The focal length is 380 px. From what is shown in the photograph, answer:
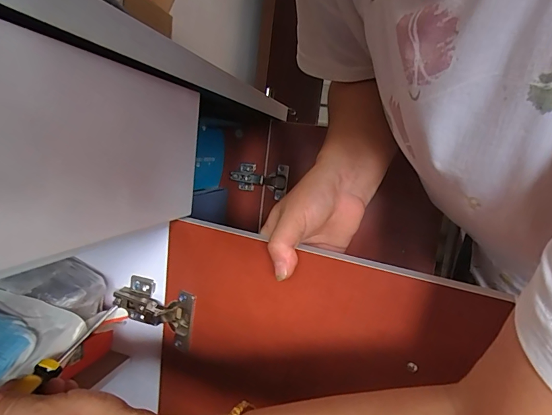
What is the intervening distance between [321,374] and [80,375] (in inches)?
9.54

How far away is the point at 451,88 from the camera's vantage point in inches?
6.97

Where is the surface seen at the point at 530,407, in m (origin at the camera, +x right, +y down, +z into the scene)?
(0.083, 0.065, 0.122)

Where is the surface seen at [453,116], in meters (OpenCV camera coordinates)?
(0.089, -0.046, 0.189)

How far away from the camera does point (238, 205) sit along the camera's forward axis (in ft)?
2.17

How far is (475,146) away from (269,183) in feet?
1.52

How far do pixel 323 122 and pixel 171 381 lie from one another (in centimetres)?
183.2

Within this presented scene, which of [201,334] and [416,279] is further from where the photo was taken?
[201,334]

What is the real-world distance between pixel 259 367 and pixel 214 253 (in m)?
0.10

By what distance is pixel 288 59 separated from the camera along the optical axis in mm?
1214

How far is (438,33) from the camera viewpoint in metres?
0.17

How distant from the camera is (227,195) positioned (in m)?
0.66

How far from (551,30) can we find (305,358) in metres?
0.25

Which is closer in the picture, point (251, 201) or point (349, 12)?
point (349, 12)

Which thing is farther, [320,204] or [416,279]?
[320,204]

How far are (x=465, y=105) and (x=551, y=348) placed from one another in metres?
0.11

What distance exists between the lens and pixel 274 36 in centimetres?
107.2

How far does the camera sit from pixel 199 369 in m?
0.37

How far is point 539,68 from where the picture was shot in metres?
0.14

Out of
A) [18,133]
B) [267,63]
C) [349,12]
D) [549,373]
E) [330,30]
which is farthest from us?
[267,63]

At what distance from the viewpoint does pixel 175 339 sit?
37.5 cm

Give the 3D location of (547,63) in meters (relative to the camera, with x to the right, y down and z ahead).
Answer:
(0.100, -0.053, 0.138)

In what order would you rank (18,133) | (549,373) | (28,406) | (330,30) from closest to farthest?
(549,373) → (18,133) → (28,406) → (330,30)
